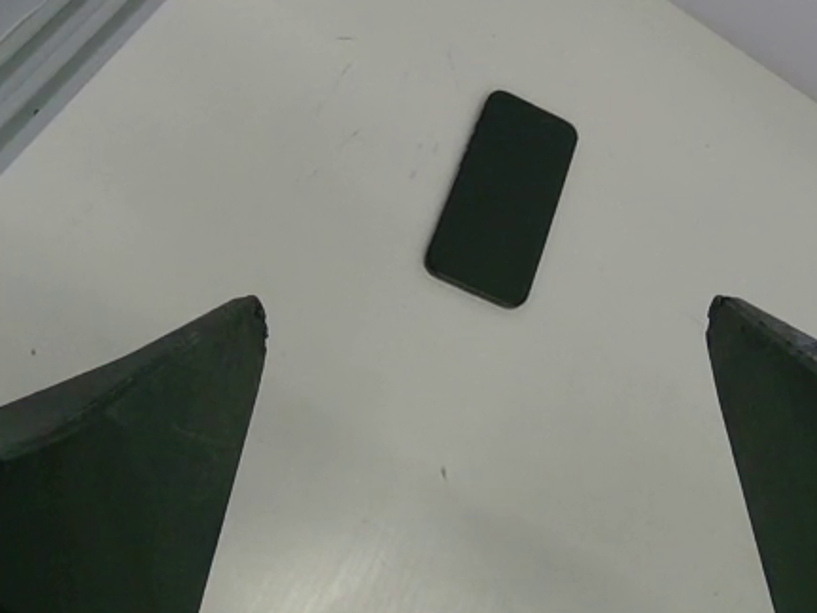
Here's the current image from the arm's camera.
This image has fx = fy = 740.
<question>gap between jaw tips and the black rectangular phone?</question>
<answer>335mm</answer>
